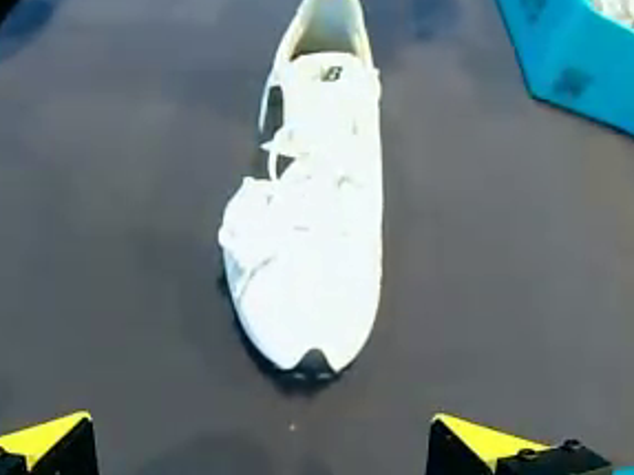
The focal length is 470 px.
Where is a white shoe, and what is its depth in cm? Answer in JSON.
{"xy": [299, 235], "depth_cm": 27.4}
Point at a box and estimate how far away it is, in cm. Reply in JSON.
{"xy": [588, 65], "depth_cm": 39.0}
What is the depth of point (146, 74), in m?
0.42
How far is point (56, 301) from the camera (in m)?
0.32
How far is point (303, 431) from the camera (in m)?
0.29
